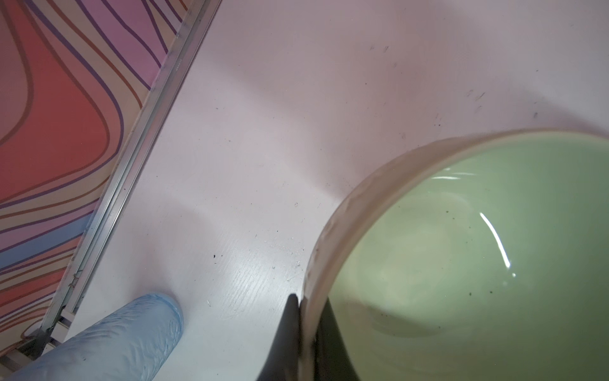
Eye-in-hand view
<question>what depth is the point at [158, 197] at
In cm, please. Answer in JSON.</question>
<answer>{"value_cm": 23.3}</answer>
<question>The point at [269, 245] is how far from the camera (cm)? Answer in JSON.</question>
<answer>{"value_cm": 23.1}</answer>
<question>At what distance from the camera does the point at [319, 55] appear (cm)? Answer in JSON.</question>
<answer>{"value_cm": 22.0}</answer>
<question>Checking: how far is the point at [158, 197] from the point at [269, 245] (cm)? Answer in JSON.</question>
<answer>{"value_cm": 13.2}</answer>
<question>Could you estimate how far the point at [381, 76] is from the camera (cm)? Answer in JSON.</question>
<answer>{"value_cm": 21.9}</answer>
